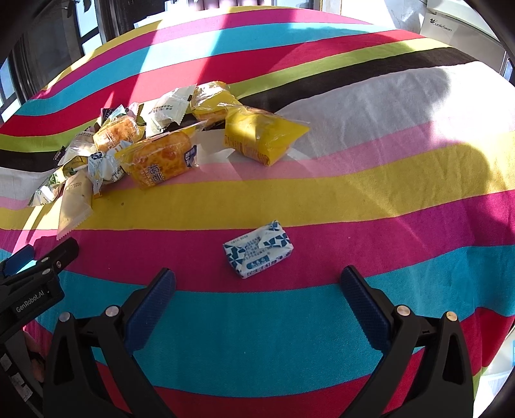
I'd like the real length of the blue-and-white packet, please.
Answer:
3.7 cm
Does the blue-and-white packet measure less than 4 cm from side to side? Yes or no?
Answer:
Yes
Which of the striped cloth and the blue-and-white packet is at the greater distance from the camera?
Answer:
The striped cloth
